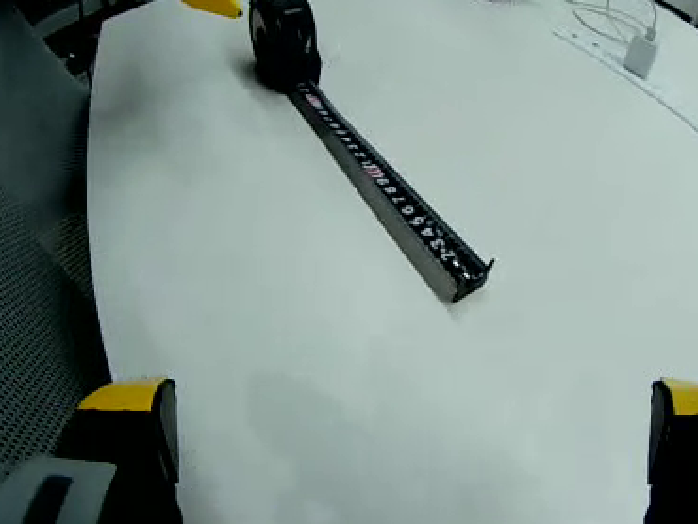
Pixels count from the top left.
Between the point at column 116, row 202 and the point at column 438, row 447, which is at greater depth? the point at column 116, row 202
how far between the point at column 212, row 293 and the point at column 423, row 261 12.4 cm
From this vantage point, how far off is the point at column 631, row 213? 25.2 cm
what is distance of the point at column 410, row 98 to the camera 32.9 cm
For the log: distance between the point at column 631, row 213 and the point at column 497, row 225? 12.0 cm
